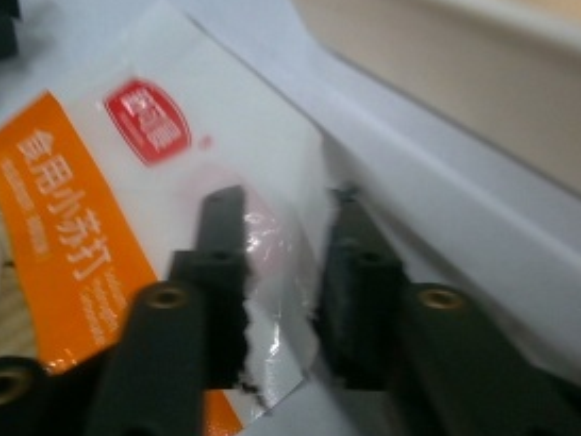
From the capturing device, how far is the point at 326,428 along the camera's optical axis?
0.101 metres

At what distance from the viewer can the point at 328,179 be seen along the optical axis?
13.1 centimetres

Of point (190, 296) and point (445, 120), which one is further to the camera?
point (445, 120)

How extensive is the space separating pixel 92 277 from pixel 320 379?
73mm

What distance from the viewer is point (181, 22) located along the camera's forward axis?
197 mm

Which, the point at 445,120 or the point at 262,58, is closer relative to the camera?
the point at 445,120

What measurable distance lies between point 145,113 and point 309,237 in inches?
3.68

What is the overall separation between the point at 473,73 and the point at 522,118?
1.2 centimetres

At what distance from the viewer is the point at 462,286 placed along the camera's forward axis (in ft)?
0.348

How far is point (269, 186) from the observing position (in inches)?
5.38

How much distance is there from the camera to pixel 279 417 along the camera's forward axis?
0.105 metres

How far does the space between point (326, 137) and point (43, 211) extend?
0.327ft

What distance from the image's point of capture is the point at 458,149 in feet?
0.403

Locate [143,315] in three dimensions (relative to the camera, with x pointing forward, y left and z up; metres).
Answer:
(0.065, 0.021, -0.014)

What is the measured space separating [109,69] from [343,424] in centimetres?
17.6

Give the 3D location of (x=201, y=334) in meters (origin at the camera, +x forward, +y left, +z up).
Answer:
(0.062, 0.012, -0.016)

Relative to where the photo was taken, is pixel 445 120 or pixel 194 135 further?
pixel 194 135

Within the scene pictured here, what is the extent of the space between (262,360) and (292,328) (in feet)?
0.035

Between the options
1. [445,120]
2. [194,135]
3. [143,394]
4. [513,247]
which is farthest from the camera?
[194,135]

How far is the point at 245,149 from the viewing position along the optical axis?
14.7 cm

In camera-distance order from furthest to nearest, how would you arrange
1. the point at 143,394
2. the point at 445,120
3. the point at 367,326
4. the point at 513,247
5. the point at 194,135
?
the point at 194,135 > the point at 445,120 > the point at 513,247 > the point at 367,326 > the point at 143,394

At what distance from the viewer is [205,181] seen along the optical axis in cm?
14.4

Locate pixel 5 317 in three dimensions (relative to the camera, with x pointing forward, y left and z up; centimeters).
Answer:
(13.1, 8.6, -3.0)
